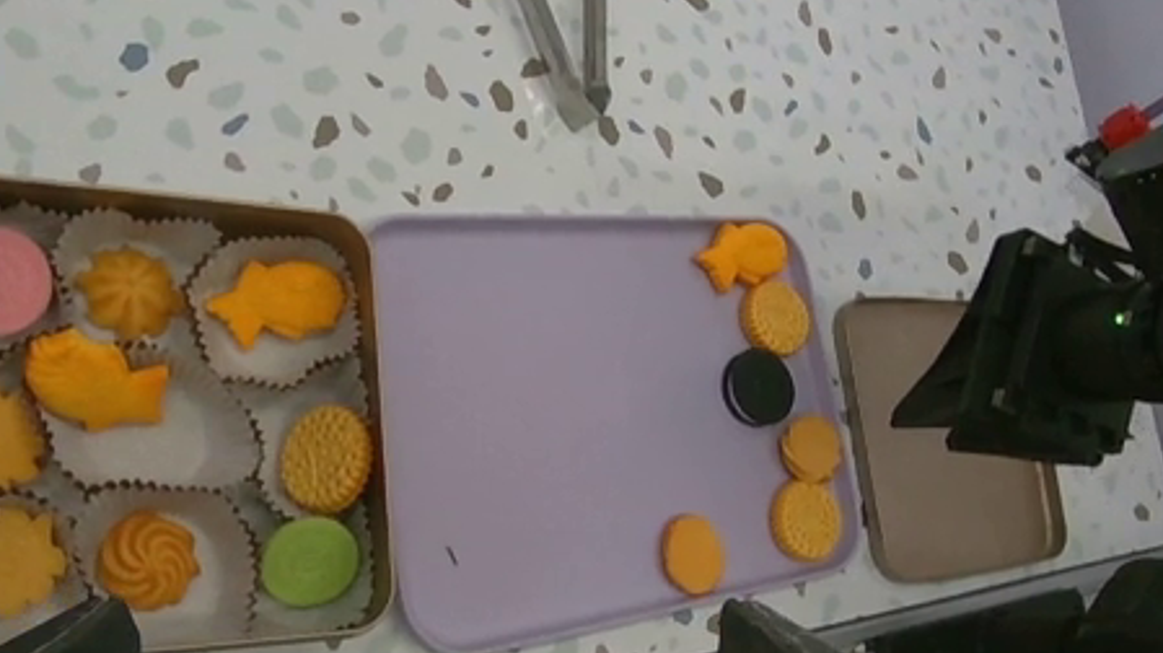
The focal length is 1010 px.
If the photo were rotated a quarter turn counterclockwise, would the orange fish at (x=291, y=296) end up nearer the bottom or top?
Bottom.

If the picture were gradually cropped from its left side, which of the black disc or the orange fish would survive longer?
The black disc.

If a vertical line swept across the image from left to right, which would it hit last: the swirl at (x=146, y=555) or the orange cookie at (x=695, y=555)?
The orange cookie.

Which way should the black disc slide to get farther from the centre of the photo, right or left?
Right.

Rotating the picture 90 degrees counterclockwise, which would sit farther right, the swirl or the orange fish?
The swirl.

